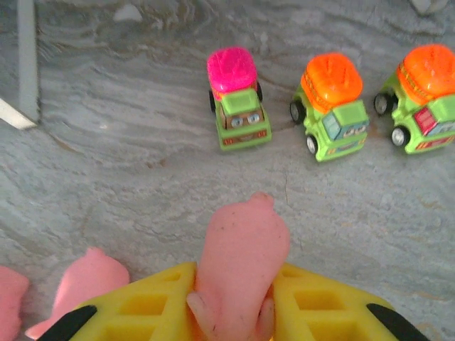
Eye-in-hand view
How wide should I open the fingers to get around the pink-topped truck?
About 32 mm.
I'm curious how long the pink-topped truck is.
Estimated 55 mm.
